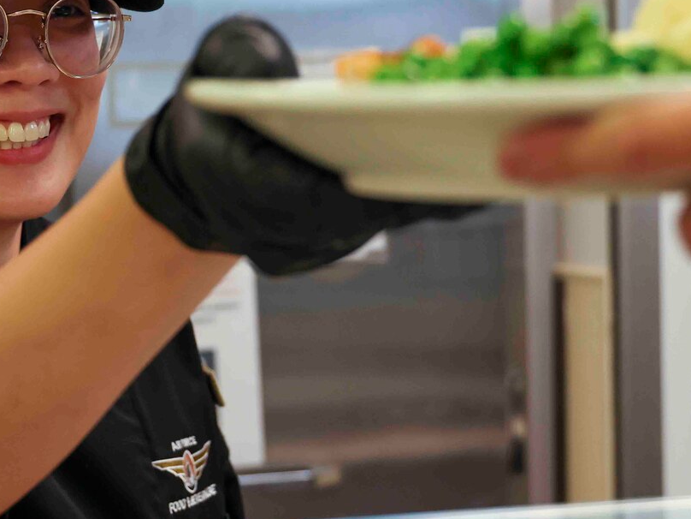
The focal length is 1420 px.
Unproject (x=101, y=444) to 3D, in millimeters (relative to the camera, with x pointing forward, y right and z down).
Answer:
(1164, -198, 150)

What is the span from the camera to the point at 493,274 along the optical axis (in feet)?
8.17

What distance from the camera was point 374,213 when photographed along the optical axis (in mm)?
678

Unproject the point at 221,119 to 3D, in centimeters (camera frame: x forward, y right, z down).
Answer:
(65, -6, -6)

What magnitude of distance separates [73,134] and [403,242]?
1.33m

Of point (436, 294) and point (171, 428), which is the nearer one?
point (171, 428)

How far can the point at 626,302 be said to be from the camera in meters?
2.39

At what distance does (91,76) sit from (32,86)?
0.05 m

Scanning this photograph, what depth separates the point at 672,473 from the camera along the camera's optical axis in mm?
2444

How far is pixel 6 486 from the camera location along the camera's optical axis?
0.83m

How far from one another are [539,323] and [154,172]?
1.87 metres

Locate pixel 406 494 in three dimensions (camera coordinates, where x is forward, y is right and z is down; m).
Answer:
(2.46, 0.11, 0.41)

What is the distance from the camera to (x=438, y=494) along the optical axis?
97.7 inches

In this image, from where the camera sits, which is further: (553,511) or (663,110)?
(553,511)

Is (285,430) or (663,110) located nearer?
(663,110)

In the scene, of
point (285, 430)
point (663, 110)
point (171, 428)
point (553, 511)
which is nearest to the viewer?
point (663, 110)

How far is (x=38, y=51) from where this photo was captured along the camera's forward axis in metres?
1.10

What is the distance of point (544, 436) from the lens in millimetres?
2526

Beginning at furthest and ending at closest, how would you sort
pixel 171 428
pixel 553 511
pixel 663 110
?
pixel 171 428
pixel 553 511
pixel 663 110

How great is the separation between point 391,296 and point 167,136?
1773 millimetres

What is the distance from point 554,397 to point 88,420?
1841 mm

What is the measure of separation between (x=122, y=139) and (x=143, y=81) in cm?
10

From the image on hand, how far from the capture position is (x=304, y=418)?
2.40 meters
